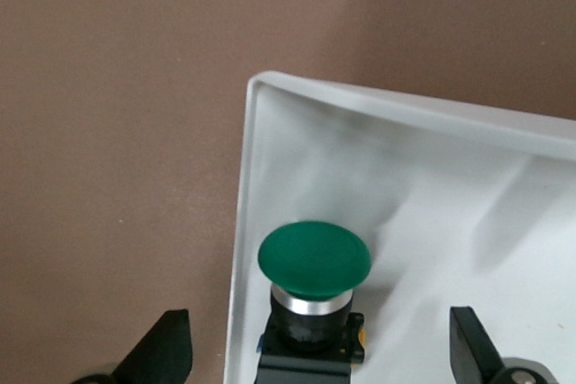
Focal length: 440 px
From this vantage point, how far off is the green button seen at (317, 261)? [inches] 6.0 in
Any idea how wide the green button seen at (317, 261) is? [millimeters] 39 mm
